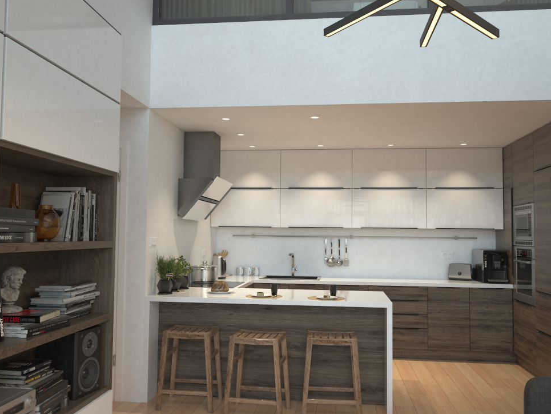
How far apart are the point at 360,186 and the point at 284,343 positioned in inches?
103

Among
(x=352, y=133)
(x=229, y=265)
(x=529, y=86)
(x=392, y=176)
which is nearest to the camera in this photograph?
(x=529, y=86)

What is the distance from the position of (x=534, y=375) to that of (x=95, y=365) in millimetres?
4279

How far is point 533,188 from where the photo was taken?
16.2 ft

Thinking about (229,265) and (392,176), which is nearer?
(392,176)

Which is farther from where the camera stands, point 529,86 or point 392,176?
point 392,176

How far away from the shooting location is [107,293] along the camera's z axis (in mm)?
2790

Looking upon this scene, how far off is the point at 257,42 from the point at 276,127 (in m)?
0.99

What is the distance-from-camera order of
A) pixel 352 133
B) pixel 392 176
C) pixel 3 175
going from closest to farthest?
pixel 3 175
pixel 352 133
pixel 392 176

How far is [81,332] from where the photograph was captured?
8.39ft

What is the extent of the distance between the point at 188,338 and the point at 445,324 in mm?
3037

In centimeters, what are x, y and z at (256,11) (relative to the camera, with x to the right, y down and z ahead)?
(-16, -162, 420)

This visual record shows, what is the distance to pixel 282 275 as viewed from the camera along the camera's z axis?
640 centimetres

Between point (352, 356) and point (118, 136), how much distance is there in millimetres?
2455

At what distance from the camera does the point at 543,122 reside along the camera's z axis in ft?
15.0

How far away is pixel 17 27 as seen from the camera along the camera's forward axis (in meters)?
1.94

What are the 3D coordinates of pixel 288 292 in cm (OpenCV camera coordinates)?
(11, 76, 451)

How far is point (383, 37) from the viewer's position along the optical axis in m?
4.01

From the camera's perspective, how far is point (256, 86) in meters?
4.11

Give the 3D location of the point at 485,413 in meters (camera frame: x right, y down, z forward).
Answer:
(1.62, 1.59, 3.90)

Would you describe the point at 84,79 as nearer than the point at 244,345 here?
Yes

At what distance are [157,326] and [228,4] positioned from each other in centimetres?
276

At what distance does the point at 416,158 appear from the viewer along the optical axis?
19.6ft
